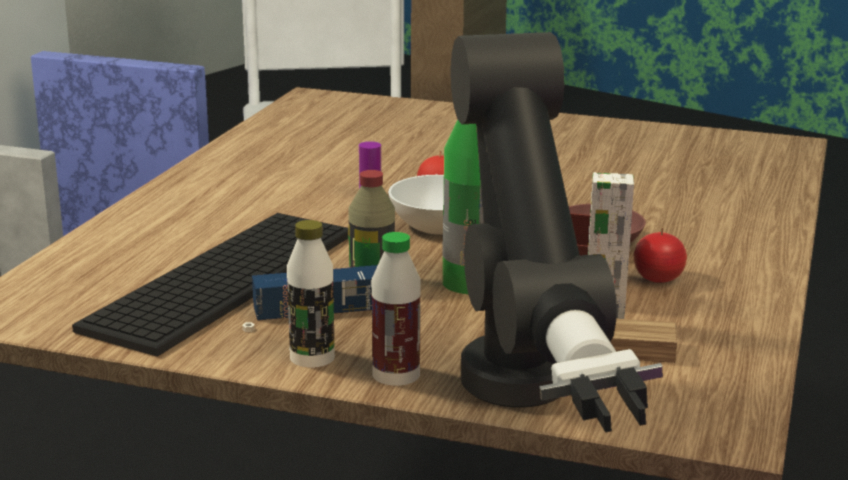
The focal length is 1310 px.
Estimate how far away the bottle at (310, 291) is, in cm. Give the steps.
Real span ≈ 17.1 cm
Edge pixels: (309, 220), (312, 366)
Apparent span = √((312 - 309)² + (366 - 220)²) = 146 px
Distance from the camera = focal length · real span / apparent span = 1310 · 17.1 / 146 = 153.4 cm
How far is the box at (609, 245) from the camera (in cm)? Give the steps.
Real span ≈ 4.7 cm
Edge pixels: (589, 244), (629, 246)
Apparent span = √((629 - 589)² + (246 - 244)²) = 40 px
Distance from the camera = focal length · real span / apparent span = 1310 · 4.7 / 40 = 153.9 cm
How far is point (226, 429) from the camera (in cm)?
282.7
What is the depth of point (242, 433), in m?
2.811
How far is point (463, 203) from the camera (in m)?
1.660
